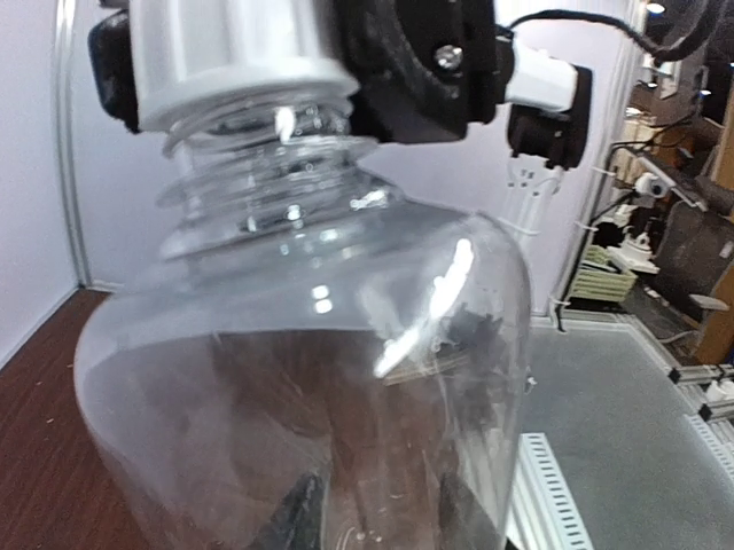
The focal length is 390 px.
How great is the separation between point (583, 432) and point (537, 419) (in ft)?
0.251

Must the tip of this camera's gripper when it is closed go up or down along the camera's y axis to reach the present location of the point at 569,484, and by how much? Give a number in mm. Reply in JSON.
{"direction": "down", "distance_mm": 196}

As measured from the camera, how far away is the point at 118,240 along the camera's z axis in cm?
64.7

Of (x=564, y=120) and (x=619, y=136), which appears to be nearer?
(x=564, y=120)

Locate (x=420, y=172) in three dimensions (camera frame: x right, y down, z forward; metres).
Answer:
(0.075, -0.198, 0.644)

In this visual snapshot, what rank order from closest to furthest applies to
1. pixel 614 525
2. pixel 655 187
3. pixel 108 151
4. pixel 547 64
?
pixel 547 64
pixel 614 525
pixel 108 151
pixel 655 187

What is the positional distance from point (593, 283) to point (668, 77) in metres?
0.535

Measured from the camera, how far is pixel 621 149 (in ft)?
1.906

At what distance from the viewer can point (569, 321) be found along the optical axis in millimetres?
779

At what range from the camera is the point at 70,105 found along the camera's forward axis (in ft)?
1.665

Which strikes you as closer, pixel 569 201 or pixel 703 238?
pixel 569 201

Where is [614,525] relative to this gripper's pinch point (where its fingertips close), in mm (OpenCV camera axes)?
(286, 235, 251)

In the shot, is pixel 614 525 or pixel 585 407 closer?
pixel 614 525

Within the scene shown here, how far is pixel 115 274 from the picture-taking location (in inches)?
26.75

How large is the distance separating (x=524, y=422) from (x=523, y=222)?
0.278m

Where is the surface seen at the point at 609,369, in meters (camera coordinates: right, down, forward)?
(0.441, 0.156, 0.631)

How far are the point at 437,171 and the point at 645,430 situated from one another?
564mm

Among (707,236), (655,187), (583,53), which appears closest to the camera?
(583,53)

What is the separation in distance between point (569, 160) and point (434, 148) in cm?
28.0

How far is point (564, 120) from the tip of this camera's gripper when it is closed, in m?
0.425

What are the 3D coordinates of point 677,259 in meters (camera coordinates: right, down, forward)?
(1.679, -0.154, 1.708)

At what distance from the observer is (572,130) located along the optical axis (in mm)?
372

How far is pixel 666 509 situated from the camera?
35.6cm

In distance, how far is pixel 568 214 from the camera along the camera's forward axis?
0.675 metres

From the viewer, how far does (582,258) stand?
0.699 m

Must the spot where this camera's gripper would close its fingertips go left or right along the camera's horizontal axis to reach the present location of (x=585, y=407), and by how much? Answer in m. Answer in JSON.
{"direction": "right", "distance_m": 0.332}

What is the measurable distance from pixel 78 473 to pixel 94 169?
546 mm
